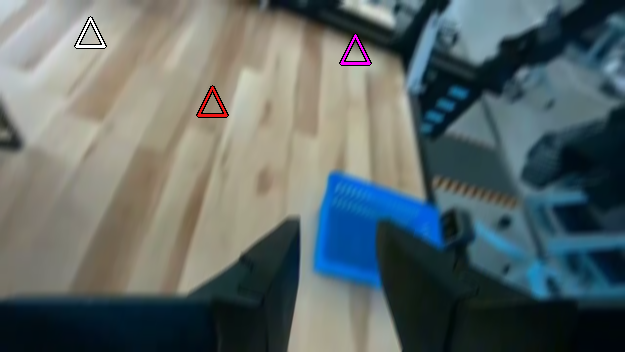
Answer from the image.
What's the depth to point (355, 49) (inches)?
25.8

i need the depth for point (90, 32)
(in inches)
16.8

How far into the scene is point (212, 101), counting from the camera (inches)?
17.4

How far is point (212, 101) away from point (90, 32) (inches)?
7.3

